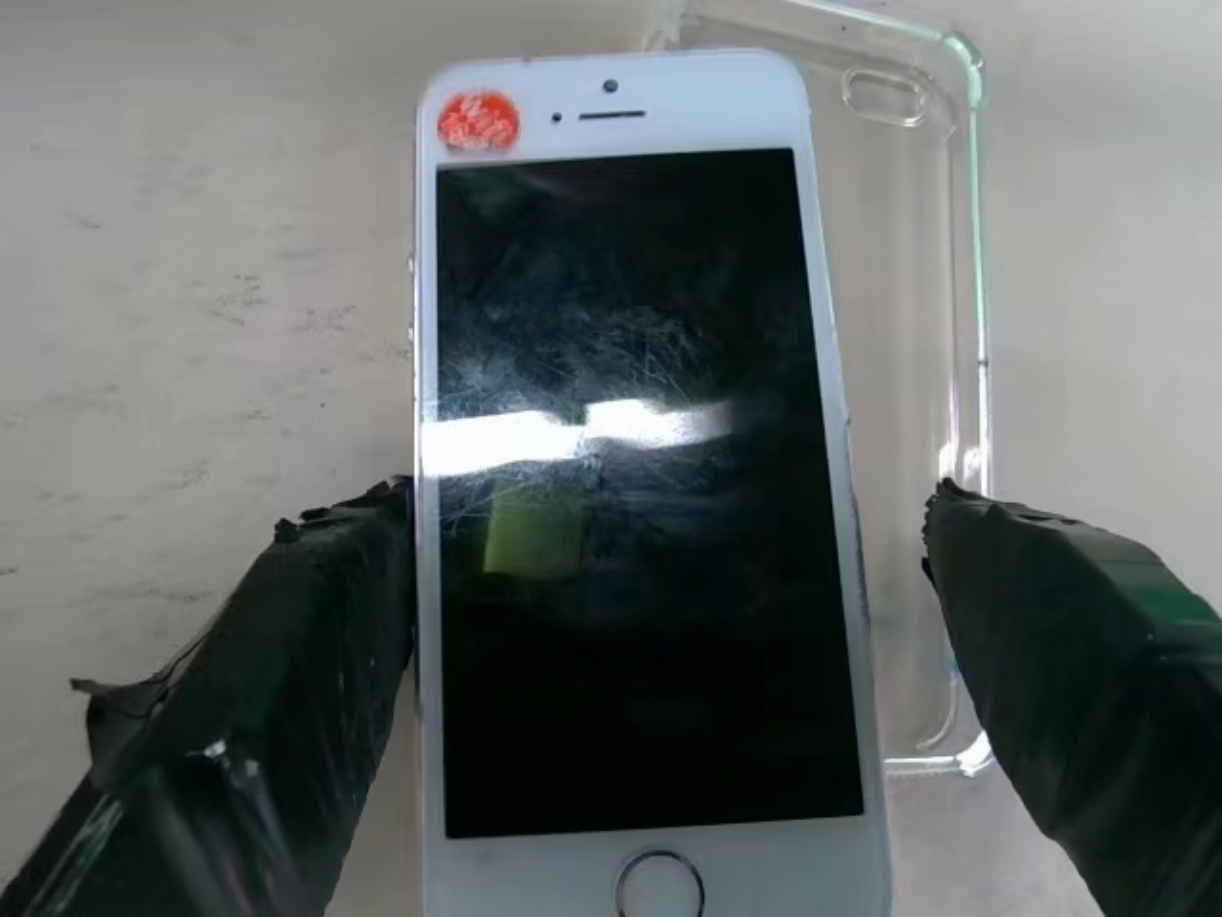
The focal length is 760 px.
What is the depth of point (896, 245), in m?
0.12
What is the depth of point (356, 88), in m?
0.11
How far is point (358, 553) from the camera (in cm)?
8.0
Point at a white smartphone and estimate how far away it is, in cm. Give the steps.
Pixel: (642, 497)
Edges: (417, 489), (851, 482)
Apparent span = sqrt((851 - 417)^2 + (489 - 482)^2) = 434 px
Actual span ≈ 5.3 cm
Depth = focal length * actual span / apparent span = 760 * 5.3 / 434 = 9.3 cm
